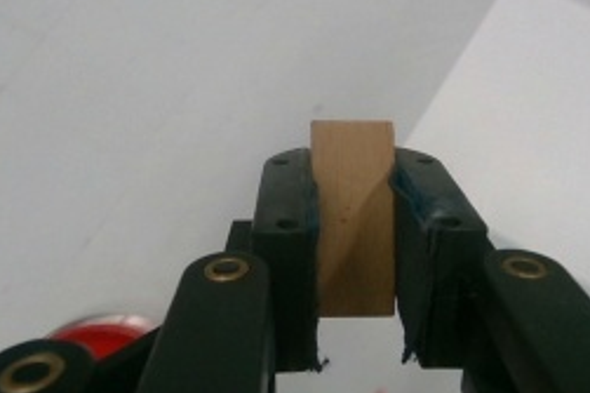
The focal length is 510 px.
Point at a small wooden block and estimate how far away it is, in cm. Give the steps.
Pixel: (351, 144)
Edge pixels: (352, 121), (352, 314)
Size in pixels = 314 - 121 = 193 px
Actual size ~ 4.0 cm
Distance from the camera = focal length * actual size / size in pixels = 510 * 4.0 / 193 = 10.6 cm
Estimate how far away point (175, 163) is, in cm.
21.3
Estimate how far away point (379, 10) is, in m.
0.221
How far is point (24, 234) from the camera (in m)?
0.211
